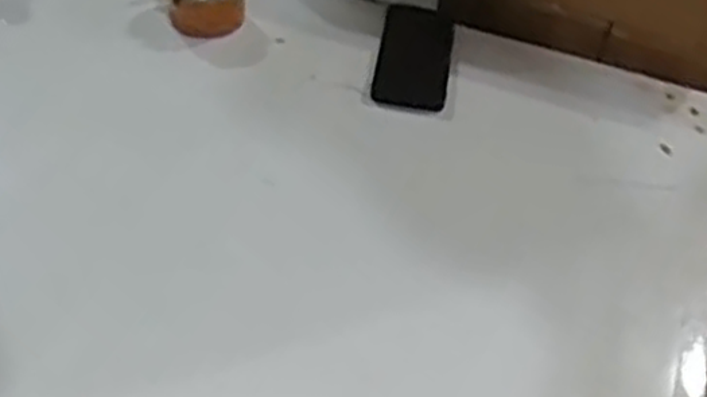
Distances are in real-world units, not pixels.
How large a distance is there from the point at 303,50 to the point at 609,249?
1.298ft

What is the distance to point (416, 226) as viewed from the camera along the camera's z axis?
81.7 cm

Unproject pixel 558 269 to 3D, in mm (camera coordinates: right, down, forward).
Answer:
(175, 61, 794)

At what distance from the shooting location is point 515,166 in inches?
34.91

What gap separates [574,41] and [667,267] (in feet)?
1.09

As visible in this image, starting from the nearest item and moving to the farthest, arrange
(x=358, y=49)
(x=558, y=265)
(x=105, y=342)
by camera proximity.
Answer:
(x=105, y=342), (x=558, y=265), (x=358, y=49)

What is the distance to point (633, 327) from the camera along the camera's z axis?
29.80 inches

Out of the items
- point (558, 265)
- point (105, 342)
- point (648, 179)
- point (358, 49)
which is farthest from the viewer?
point (358, 49)

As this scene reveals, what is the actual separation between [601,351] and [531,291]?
76mm

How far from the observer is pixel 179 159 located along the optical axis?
0.86 metres

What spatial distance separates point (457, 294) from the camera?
0.77 meters

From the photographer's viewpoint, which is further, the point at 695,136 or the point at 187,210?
the point at 695,136

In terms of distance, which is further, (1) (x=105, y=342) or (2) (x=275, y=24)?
(2) (x=275, y=24)

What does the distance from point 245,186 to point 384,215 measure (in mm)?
128

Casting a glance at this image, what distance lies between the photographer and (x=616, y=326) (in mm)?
758

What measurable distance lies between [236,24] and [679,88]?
0.48 meters

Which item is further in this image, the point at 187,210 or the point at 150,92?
the point at 150,92

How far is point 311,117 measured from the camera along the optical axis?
3.063 feet

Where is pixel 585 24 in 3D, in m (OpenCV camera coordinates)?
(0.259, -0.194, 1.028)

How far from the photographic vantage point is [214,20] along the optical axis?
99.2 cm

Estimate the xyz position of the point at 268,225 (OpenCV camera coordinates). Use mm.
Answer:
(-72, 23, 806)

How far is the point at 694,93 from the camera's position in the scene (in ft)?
3.25

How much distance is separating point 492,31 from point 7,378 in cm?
63.6
